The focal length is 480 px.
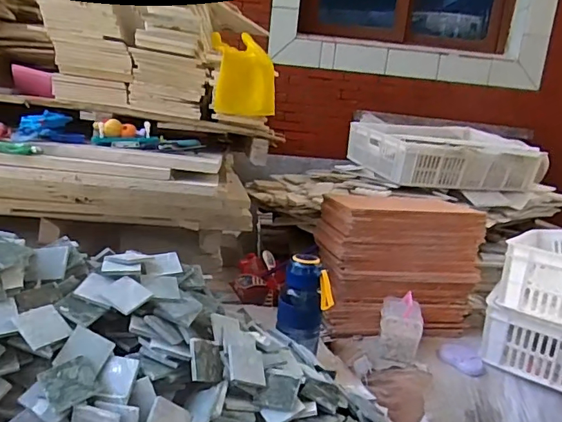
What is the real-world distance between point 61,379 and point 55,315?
8.2cm

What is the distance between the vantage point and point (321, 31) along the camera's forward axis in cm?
264.9

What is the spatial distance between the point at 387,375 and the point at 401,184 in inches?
30.31

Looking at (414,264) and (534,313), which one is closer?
(534,313)

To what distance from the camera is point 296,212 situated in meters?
1.55

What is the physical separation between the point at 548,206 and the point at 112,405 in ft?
6.29

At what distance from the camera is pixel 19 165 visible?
2.894 feet

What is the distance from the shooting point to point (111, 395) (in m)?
0.53

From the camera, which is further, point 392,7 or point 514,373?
point 392,7

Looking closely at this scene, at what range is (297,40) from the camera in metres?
2.59

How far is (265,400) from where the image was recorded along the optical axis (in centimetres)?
60.7

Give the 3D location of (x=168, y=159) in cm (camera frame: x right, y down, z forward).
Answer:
(-21.7, -9.9, 93.7)

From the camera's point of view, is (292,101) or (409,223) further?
(292,101)

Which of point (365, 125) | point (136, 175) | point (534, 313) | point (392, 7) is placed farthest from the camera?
point (392, 7)

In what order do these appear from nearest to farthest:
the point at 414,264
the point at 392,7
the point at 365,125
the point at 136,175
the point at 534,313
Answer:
1. the point at 136,175
2. the point at 534,313
3. the point at 414,264
4. the point at 365,125
5. the point at 392,7

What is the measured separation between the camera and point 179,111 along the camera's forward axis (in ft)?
3.52

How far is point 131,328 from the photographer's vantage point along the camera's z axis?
0.59 m

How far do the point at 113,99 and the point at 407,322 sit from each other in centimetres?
80.6

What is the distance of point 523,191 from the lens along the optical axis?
1846 mm

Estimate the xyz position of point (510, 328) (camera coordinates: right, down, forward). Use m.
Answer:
(0.514, 0.263, 1.085)

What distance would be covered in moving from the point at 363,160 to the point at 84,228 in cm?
102.7

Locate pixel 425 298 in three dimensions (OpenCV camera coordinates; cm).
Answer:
(35.5, 21.5, 119.5)

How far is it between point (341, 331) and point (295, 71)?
181.7 centimetres
